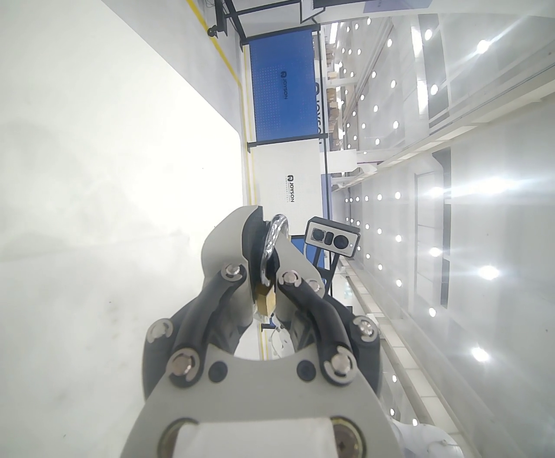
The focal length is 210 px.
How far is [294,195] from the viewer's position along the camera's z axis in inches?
125.22

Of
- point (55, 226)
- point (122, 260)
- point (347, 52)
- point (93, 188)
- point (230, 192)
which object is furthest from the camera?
point (347, 52)

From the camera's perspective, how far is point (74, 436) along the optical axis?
0.16 m

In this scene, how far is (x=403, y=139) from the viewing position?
423.7 cm

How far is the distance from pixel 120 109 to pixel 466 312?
5.27m

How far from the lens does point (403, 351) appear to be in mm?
4590

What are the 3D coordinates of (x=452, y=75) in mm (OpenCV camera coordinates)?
(2894, -2438, 2989)

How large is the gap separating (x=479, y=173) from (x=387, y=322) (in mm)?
3926

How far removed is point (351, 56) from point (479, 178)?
147.45 inches

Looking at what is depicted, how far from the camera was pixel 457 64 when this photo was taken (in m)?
2.85

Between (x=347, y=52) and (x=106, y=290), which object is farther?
(x=347, y=52)

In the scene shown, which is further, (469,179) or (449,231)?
(449,231)

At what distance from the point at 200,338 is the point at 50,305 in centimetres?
18.7

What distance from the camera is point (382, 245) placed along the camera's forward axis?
5.68 meters

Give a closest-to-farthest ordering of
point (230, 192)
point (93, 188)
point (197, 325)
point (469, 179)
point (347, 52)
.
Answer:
1. point (197, 325)
2. point (93, 188)
3. point (230, 192)
4. point (469, 179)
5. point (347, 52)

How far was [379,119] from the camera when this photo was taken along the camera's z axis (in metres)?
4.81

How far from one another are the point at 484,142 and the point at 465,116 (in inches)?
23.44

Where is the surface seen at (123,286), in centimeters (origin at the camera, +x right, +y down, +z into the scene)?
(-16.9, 6.6, 23.4)

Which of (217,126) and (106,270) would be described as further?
(217,126)

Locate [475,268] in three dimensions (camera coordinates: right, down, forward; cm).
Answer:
(356.2, 67.0, 337.6)

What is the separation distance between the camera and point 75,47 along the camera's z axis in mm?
170

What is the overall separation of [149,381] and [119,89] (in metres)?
0.30

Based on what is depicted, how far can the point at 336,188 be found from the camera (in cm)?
627.9
